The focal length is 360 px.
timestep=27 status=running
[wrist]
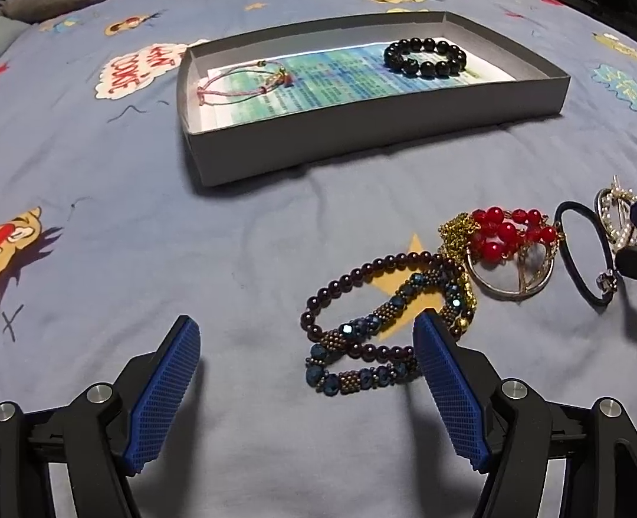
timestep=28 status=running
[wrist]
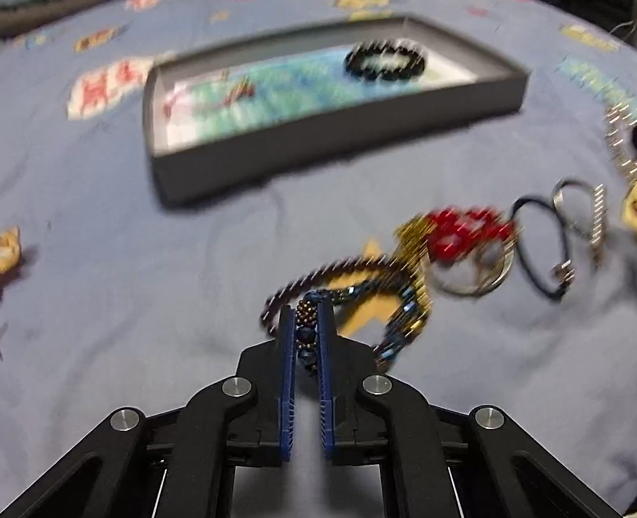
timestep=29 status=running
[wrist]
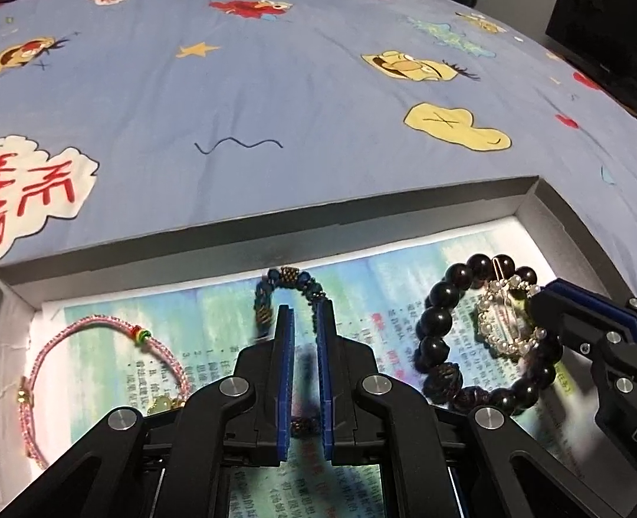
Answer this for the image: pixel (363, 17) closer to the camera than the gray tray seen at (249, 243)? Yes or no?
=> no
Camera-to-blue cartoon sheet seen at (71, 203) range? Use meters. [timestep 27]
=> 0.198 m
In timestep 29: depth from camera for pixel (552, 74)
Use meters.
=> 0.523 m
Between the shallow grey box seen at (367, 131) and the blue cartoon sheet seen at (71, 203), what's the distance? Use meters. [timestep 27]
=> 0.196 m
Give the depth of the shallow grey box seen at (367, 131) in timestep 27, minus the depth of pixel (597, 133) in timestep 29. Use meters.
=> -0.173 m
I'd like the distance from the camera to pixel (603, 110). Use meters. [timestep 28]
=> 0.279 m
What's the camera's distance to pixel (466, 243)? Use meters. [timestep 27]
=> 0.162 m
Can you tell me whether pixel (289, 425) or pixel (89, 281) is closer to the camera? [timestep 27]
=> pixel (289, 425)
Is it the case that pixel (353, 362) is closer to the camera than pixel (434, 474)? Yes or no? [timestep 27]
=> no
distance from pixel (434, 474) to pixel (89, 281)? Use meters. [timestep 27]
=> 0.173 m
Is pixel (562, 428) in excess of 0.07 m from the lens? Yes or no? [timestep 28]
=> yes
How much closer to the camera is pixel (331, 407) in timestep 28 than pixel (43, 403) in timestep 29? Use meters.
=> 0.030 m
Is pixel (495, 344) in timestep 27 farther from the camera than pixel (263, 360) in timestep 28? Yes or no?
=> yes
